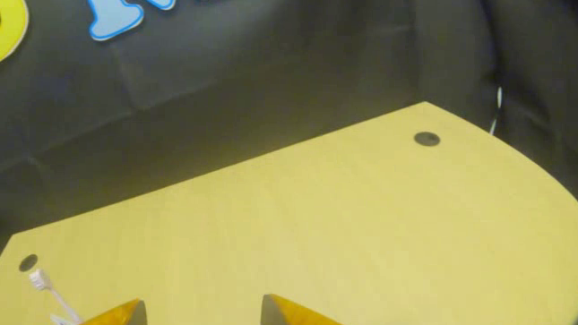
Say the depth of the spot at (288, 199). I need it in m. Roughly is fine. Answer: About 0.47 m from the camera.
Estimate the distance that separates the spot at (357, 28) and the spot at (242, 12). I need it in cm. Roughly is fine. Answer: approx 23 cm
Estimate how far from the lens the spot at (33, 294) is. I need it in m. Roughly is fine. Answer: It's roughly 0.32 m from the lens.
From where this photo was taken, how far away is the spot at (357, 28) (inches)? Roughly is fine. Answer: Looks like 22 in.
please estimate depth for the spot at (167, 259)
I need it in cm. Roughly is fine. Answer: The camera is 39 cm from the spot at (167, 259).
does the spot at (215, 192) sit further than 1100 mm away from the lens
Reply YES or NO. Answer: NO
